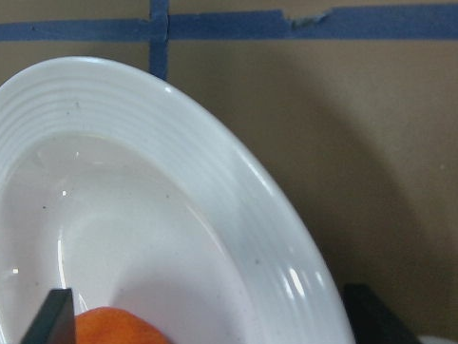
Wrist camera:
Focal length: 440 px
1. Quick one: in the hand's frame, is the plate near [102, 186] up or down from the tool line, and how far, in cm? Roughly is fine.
Move the gripper 3 centimetres up.
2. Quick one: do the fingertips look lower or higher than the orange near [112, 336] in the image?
In the image, the fingertips appear higher than the orange near [112, 336].
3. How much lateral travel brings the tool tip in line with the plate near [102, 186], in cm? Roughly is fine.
It's 4 centimetres to the left.
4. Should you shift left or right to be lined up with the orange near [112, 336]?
Left, no doubt.
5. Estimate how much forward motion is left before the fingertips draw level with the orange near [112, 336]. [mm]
16 millimetres in the pointing direction.
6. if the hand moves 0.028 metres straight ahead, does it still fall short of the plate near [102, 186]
Yes
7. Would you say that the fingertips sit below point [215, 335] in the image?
No.
